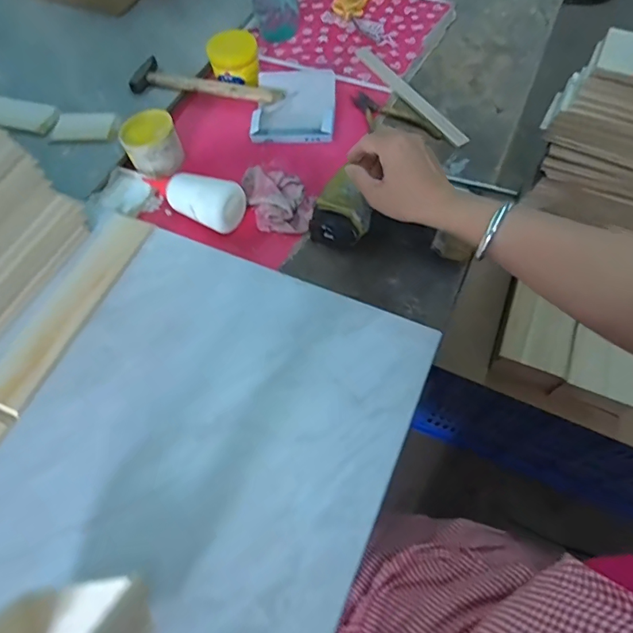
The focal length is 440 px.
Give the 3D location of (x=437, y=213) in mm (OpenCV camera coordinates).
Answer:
(118, -100, 428)

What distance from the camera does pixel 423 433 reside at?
41.10 inches

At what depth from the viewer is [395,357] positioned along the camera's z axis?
473mm

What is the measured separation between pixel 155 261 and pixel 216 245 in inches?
3.13

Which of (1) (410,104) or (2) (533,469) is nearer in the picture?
(1) (410,104)

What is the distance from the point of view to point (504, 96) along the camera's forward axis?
0.688 meters

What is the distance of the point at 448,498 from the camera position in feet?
3.346

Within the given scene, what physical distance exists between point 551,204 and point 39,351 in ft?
2.797

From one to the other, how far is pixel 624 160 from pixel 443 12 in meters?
0.412

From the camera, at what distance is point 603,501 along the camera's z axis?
3.044ft

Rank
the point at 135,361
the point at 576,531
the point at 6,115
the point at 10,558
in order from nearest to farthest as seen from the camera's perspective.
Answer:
1. the point at 10,558
2. the point at 135,361
3. the point at 6,115
4. the point at 576,531

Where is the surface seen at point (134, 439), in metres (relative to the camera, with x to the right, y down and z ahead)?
(-0.189, 0.128, 0.456)

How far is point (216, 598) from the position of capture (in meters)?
0.383

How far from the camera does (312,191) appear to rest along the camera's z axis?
61.4 cm

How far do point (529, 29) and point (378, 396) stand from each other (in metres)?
0.724

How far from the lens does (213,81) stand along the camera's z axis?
0.706m

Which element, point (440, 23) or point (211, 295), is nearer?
point (211, 295)

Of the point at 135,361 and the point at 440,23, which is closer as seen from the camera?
the point at 135,361

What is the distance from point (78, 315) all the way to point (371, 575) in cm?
43.6

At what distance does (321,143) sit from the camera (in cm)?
65.5

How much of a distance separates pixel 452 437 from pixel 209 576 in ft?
2.502

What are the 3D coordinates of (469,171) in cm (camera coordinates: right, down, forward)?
(21.7, -20.7, 62.5)

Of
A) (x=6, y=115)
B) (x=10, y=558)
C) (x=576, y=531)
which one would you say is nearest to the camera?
(x=10, y=558)
